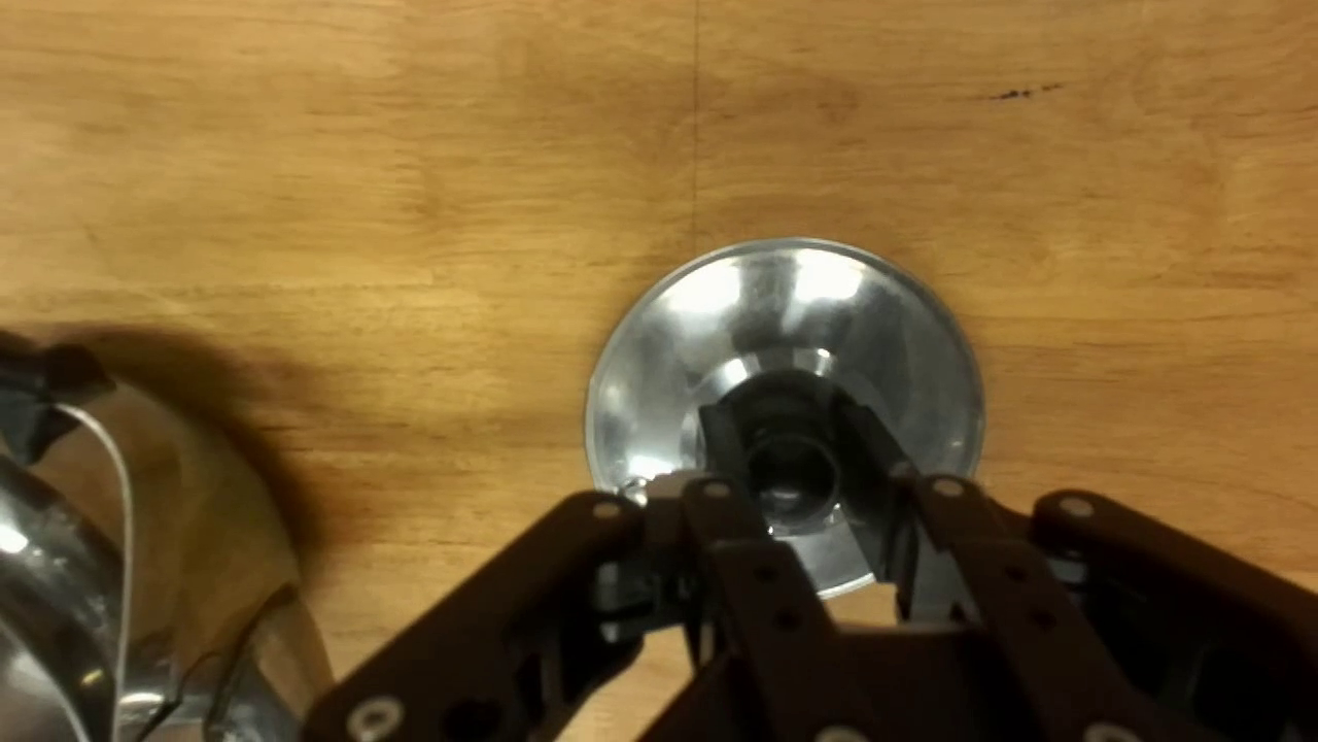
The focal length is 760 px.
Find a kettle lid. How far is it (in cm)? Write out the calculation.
Location: (649, 381)
Opposite edges: (593, 372), (971, 351)
Size in the image = sqrt((971 - 593)^2 + (372 - 351)^2) = 379 px
Actual size: about 9.0 cm
Depth = focal length * actual size / size in the image = 760 * 9.0 / 379 = 18.0 cm
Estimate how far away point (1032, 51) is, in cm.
16.3
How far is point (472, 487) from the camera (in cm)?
20.3
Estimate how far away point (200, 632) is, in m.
0.162
